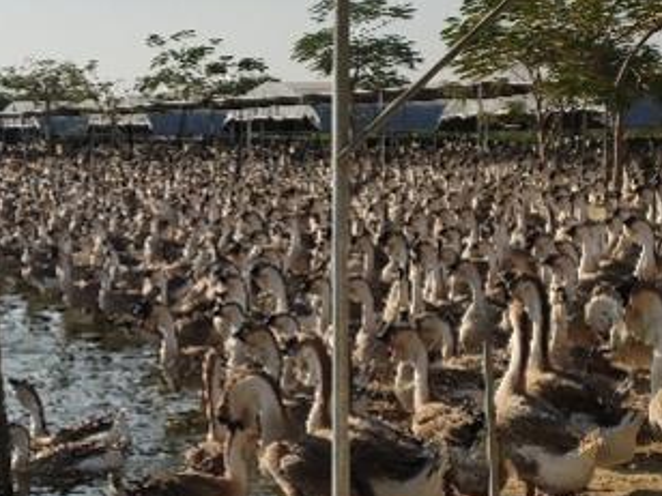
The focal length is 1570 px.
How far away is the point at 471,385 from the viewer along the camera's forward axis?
15.5 metres

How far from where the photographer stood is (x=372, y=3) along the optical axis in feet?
181

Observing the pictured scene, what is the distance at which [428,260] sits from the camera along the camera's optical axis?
78.0ft

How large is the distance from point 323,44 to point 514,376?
43.6 m

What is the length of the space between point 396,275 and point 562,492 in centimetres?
1257

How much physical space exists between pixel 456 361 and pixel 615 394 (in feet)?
8.62

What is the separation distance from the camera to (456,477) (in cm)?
1285

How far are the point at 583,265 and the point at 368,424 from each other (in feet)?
41.9

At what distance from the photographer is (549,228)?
103ft

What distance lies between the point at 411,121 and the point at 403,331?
57.1 metres

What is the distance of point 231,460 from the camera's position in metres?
13.2

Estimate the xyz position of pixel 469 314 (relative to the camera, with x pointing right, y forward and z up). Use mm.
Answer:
(1725, 19800, -837)

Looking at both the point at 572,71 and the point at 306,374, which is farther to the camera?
the point at 572,71

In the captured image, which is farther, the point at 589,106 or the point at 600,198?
the point at 589,106

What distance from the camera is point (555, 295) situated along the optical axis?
2060 centimetres

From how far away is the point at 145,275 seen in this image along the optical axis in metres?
30.0

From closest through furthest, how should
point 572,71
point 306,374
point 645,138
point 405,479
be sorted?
point 405,479
point 306,374
point 572,71
point 645,138

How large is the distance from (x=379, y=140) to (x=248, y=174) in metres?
8.69

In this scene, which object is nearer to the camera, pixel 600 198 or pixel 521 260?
pixel 521 260

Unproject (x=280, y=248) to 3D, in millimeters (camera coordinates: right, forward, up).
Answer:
(-989, 30653, -1)

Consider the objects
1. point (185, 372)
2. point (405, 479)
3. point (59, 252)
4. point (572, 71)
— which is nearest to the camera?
point (405, 479)

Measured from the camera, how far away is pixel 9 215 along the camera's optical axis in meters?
43.5

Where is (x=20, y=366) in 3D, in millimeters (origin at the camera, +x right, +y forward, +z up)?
(-4915, 24517, -1869)
